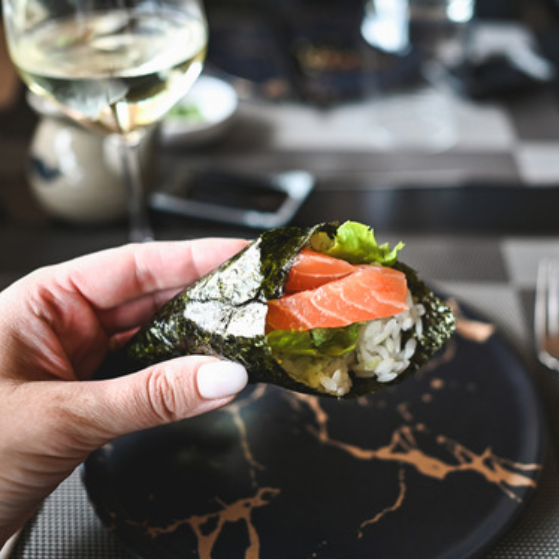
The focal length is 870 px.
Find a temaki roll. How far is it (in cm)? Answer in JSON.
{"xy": [307, 314], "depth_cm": 30.6}
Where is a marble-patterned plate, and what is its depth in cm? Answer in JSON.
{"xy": [329, 488], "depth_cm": 33.1}
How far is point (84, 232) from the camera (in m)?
0.484
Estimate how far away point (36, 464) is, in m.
0.291
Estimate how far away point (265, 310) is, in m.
0.299
